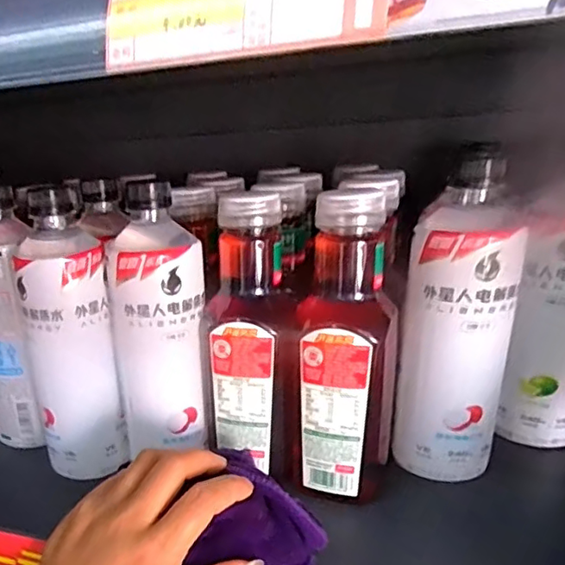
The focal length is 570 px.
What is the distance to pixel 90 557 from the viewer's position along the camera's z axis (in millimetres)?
275

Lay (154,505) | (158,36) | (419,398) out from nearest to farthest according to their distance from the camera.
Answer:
(158,36) < (154,505) < (419,398)

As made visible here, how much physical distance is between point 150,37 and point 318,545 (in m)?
0.265

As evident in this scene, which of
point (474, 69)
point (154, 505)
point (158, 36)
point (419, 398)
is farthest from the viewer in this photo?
point (474, 69)

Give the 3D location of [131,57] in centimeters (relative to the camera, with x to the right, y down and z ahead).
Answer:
(-5.6, -7.9, 21.7)

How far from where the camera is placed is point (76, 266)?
1.227 ft

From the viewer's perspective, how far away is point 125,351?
1.288 feet

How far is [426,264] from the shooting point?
39.9cm

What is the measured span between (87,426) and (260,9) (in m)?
0.307

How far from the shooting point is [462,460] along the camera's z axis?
0.413m

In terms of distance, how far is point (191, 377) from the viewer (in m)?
0.397

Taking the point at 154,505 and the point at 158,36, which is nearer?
the point at 158,36

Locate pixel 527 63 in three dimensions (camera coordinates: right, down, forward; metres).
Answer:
(0.188, -0.167, 0.551)

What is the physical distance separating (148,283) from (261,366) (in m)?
0.092

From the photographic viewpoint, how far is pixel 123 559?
268 mm

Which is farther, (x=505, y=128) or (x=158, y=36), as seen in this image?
(x=505, y=128)

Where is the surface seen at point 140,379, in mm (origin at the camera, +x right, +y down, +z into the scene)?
(-102, 69, 391)

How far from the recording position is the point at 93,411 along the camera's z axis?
40.2 centimetres

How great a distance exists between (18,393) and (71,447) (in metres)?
0.078

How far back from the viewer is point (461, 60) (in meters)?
0.565

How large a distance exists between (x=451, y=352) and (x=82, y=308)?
0.247m

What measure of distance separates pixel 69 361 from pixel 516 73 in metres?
0.434
